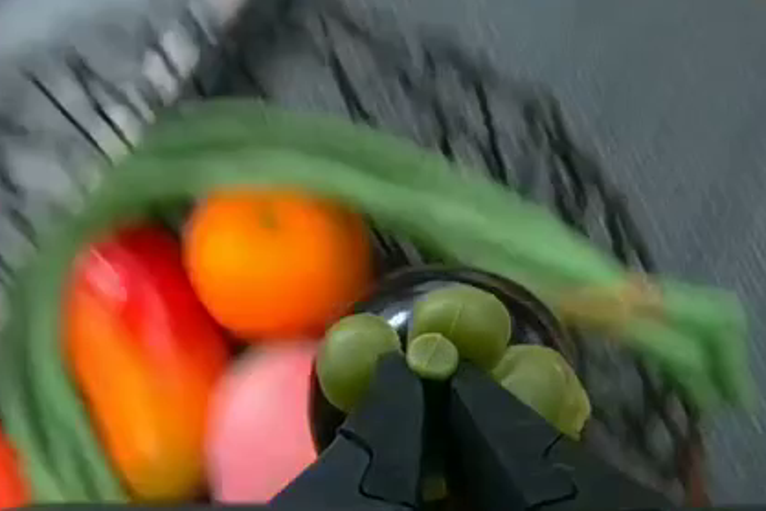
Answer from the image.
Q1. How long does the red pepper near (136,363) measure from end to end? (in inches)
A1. Approx. 4.4 in

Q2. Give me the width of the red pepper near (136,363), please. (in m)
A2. Approx. 0.063 m

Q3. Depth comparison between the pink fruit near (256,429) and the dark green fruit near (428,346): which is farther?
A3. The pink fruit

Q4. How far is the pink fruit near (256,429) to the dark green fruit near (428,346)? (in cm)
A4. Approx. 13.4 cm

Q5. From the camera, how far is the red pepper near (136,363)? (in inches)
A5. Approx. 9.5 in

